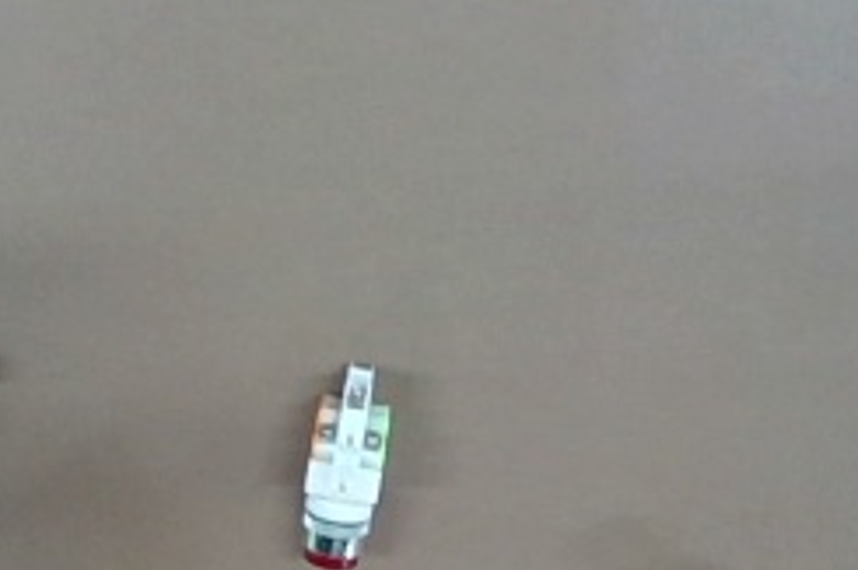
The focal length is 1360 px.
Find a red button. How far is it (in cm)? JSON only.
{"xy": [344, 477], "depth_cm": 55.0}
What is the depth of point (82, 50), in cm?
56.9
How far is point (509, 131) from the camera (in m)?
0.57
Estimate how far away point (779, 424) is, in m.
0.58
